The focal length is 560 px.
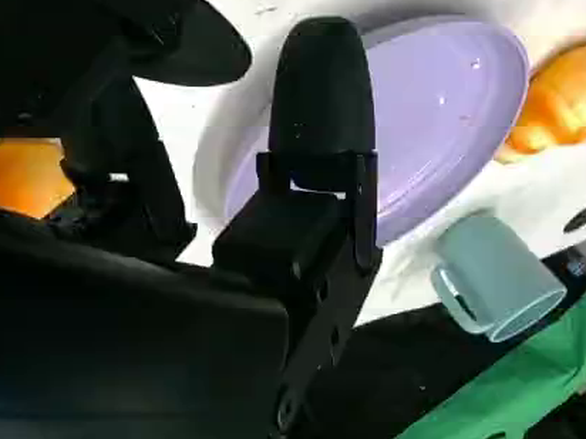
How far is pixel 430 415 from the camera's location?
3.034 ft

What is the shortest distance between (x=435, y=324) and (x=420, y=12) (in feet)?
2.632

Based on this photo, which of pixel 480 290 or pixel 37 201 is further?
pixel 480 290

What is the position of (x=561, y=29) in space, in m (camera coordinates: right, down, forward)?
(0.167, -0.119, 0.336)

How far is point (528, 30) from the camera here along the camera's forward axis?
0.321 metres

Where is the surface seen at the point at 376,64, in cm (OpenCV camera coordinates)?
(4.2, -7.8, 27.5)

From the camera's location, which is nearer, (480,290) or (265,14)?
(265,14)

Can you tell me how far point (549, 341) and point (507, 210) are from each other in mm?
631

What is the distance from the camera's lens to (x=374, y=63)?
0.275 meters

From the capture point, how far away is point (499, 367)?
1001 millimetres

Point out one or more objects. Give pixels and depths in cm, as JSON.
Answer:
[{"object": "plate", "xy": [455, 110], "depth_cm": 34.2}]

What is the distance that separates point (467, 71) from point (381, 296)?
11.38 inches

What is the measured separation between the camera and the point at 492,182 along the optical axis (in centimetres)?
46.8

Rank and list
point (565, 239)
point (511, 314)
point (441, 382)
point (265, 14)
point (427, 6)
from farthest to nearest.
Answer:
1. point (441, 382)
2. point (565, 239)
3. point (511, 314)
4. point (427, 6)
5. point (265, 14)

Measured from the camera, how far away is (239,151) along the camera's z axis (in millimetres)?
259

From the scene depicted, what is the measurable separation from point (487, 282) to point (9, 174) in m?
0.372

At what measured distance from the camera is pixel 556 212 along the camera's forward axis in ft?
2.013

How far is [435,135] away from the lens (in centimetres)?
35.5
